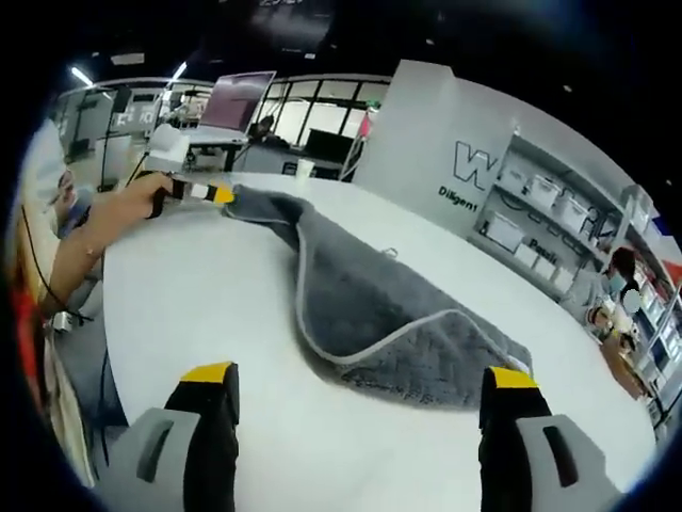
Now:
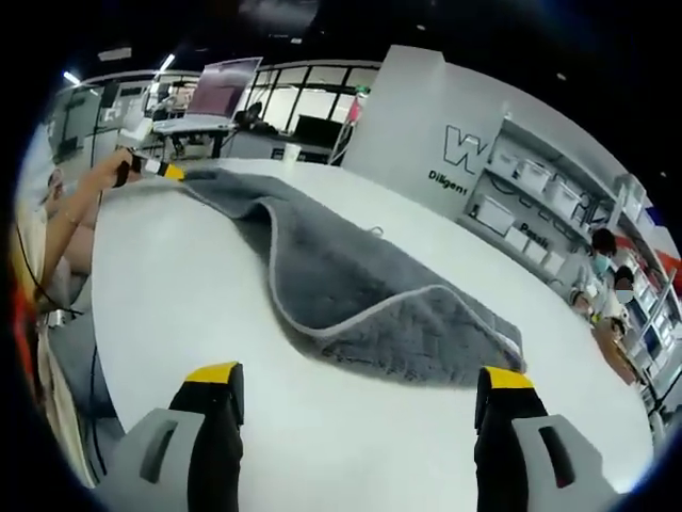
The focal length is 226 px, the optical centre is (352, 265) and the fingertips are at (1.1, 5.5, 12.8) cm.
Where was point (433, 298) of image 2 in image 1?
[449, 323]
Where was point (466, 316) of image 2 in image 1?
[480, 340]
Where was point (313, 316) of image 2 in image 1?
[334, 341]
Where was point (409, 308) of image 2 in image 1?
[426, 334]
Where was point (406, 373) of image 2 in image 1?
[422, 398]
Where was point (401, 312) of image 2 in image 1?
[418, 337]
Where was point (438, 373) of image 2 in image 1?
[453, 397]
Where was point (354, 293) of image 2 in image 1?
[371, 317]
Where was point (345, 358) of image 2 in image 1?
[364, 384]
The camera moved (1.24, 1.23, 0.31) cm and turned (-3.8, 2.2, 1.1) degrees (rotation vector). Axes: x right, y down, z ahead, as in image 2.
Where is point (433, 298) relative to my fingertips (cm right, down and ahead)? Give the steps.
Same point in image 1: (449, 323)
Lens distortion: small
Corrected for the turn = (449, 323) rotated by (3.8, -2.2, -1.1) degrees = (439, 305)
Disparity in y = 305 - 298 = 7 px, too small to triangulate
Depth by eye ~ 29.3 cm
Right of the camera ~ 11.1 cm
Down from the camera ~ 4.5 cm
From the fingertips = (right, down, depth) - fingertips = (11.1, 4.5, 29.3) - (1.1, 5.5, 12.8) = (10.0, -1.0, 16.5) cm
If I closed now, would that point be between the fingertips? no
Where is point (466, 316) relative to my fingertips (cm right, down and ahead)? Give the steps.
Same point in image 1: (480, 340)
Lens distortion: too large to triangulate
Depth by eye ~ 27.7 cm
Right of the camera ~ 15.5 cm
Down from the camera ~ 6.9 cm
From the fingertips = (right, down, depth) - fingertips = (15.5, 6.9, 27.7) - (1.1, 5.5, 12.8) = (14.4, 1.4, 14.9) cm
If I closed now, would that point be between the fingertips? no
